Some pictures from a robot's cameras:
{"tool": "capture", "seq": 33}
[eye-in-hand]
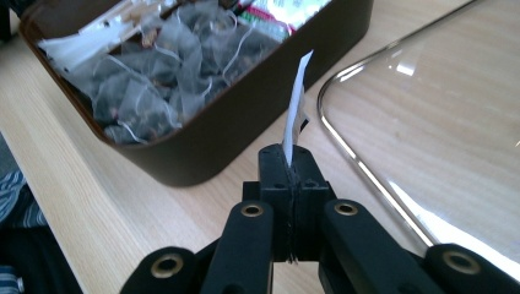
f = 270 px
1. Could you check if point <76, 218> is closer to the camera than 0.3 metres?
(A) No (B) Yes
B
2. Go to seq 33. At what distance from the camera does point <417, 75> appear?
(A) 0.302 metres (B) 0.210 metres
B
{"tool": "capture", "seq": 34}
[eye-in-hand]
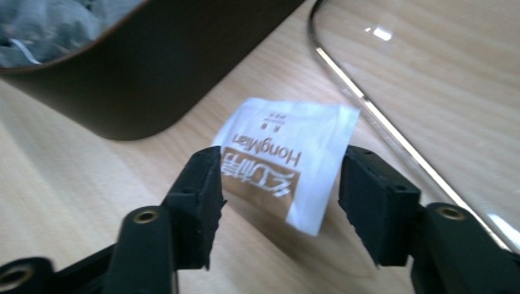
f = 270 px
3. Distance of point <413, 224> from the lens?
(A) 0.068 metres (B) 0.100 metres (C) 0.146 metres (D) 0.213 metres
A
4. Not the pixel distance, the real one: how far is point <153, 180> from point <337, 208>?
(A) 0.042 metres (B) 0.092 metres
B
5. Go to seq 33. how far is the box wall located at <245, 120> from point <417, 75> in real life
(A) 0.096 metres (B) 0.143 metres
B
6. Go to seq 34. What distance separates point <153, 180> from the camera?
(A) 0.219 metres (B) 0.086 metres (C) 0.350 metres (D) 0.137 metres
D
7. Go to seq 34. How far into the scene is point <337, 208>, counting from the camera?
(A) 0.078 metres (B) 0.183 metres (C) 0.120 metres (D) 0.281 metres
C
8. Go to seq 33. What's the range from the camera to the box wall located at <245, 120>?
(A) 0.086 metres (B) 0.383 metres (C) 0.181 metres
C
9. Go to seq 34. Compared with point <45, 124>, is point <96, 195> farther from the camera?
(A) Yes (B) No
B
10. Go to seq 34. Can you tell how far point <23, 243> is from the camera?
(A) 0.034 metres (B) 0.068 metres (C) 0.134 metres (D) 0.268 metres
C
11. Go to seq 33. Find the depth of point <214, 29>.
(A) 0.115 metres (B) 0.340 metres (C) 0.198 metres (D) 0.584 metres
C
